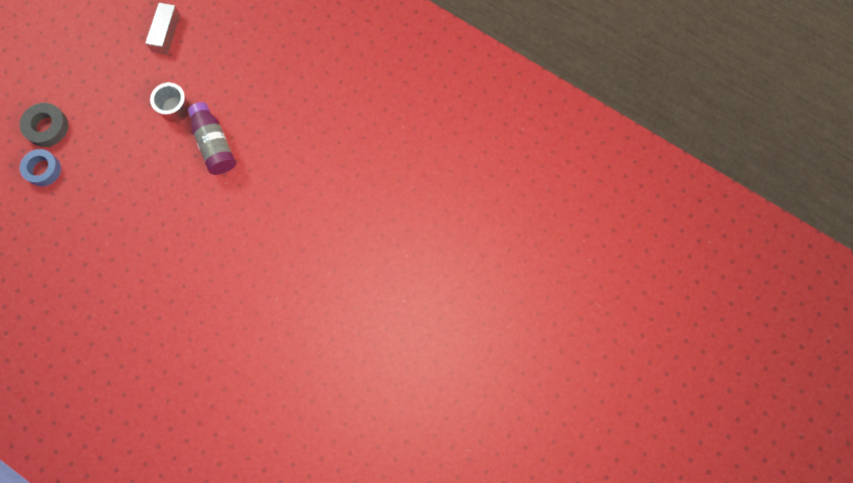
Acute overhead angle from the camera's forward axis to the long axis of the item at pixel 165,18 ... 11°
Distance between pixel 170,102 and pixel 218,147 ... 13 centimetres
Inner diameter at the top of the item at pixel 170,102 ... 4 centimetres
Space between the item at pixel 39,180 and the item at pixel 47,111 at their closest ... 1 centimetre
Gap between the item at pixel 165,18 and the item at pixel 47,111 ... 16 centimetres
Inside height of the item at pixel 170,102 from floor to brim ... 3 centimetres
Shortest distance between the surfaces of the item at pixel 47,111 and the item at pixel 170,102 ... 14 centimetres
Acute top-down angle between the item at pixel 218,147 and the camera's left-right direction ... 65°
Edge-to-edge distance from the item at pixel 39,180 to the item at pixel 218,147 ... 21 centimetres
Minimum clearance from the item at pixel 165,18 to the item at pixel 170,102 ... 7 centimetres
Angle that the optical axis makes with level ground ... 75°
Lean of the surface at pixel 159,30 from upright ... 90°
